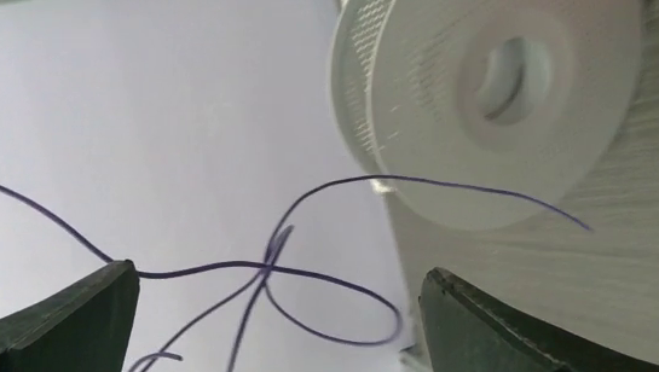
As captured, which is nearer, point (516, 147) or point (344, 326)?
point (516, 147)

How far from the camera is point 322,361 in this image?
35.18 inches

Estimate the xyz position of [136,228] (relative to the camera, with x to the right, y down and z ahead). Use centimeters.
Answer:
(-30.7, 6.8, 80.4)

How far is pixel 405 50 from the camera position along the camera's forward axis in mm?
301

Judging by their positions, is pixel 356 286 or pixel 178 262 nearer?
pixel 178 262

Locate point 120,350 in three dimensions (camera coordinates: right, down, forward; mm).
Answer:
(-53, 42, 127)

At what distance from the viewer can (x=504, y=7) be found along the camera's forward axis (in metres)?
0.32

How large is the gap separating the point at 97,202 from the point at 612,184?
0.69 meters

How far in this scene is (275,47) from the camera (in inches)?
34.77

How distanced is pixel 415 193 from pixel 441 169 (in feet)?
0.07

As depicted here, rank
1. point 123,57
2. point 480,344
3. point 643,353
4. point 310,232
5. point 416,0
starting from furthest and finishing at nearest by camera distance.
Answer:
point 310,232 → point 123,57 → point 643,353 → point 416,0 → point 480,344

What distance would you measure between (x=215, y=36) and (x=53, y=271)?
0.45 m

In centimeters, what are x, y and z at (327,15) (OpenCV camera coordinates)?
(-0.6, -29.3, 91.3)

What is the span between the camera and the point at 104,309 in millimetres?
115

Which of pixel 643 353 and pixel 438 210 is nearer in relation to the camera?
pixel 438 210

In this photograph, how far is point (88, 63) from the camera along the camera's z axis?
31.07 inches

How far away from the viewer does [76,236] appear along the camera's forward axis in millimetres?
770

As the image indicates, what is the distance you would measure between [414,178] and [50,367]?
0.27 m

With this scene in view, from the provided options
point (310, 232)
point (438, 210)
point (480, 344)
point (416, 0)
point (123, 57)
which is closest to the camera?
point (480, 344)

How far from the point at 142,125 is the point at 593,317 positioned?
2.176 ft

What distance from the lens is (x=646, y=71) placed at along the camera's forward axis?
0.37 meters

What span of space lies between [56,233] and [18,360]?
2.557ft

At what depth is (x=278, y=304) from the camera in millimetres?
873
